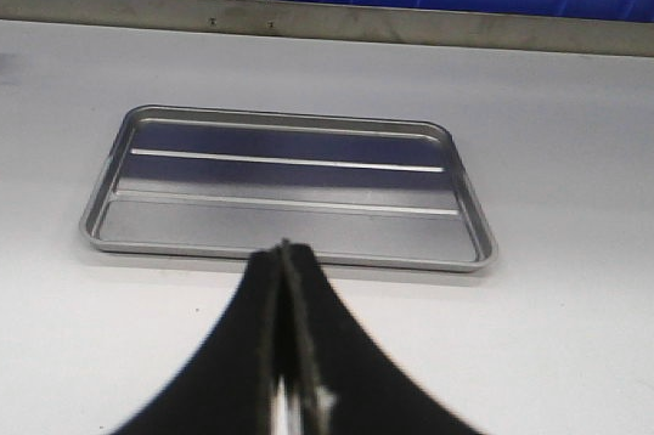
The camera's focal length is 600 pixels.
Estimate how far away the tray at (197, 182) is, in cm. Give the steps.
True span ≈ 23.9 cm
Opposite edges: (100, 177), (475, 198)
Span in the image = √((475 − 100)² + (198 − 177)²) = 376 px
Depth = focal length × true span / span in the image = 600 × 23.9 / 376 = 38.1 cm
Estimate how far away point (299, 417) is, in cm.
7.8
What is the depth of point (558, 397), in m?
0.279
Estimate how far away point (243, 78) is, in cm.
51.2
